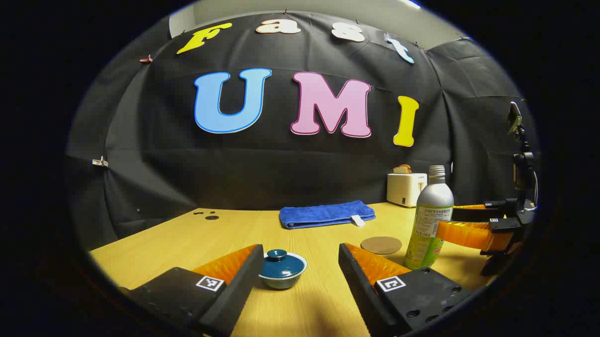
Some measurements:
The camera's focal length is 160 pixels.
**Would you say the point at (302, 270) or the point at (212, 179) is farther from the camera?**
the point at (212, 179)

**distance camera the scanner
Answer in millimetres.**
scanner not visible

